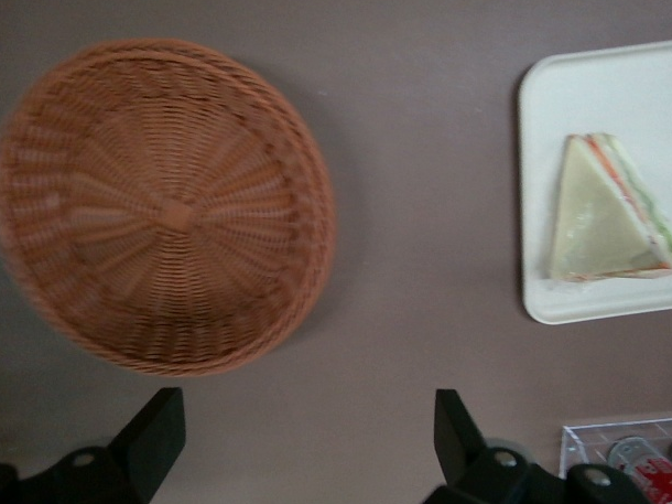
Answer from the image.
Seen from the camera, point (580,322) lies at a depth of 458 millimetres.
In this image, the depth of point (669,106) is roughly 405 millimetres.
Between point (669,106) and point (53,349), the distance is 666 millimetres.
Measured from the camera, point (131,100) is 381 millimetres away.
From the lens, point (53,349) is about 452 millimetres away.
